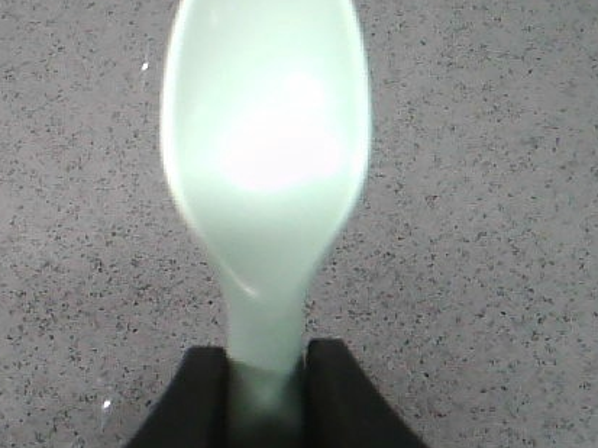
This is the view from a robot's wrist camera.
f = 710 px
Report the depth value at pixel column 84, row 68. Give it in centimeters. About 43.5 centimeters from the camera.
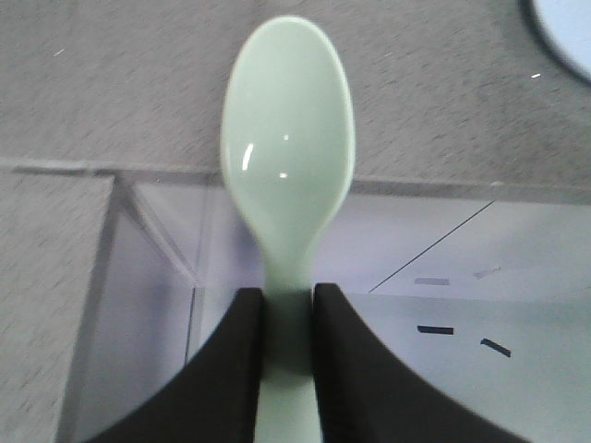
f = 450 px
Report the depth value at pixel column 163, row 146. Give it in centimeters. About 40.6 centimeters from the camera.
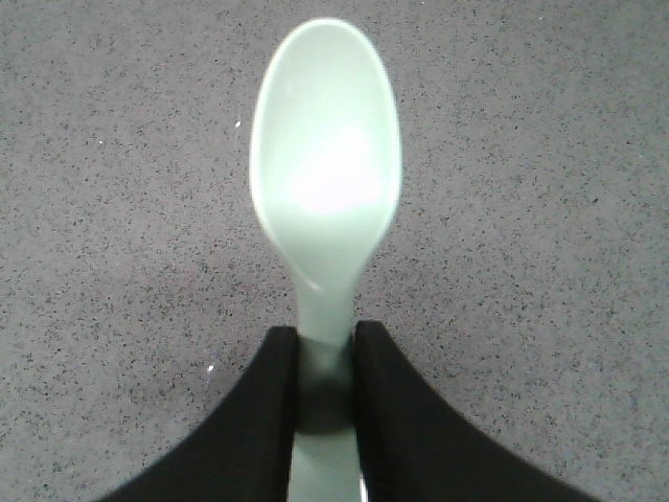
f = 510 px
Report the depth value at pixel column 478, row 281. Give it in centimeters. About 40.4 centimeters from the camera.
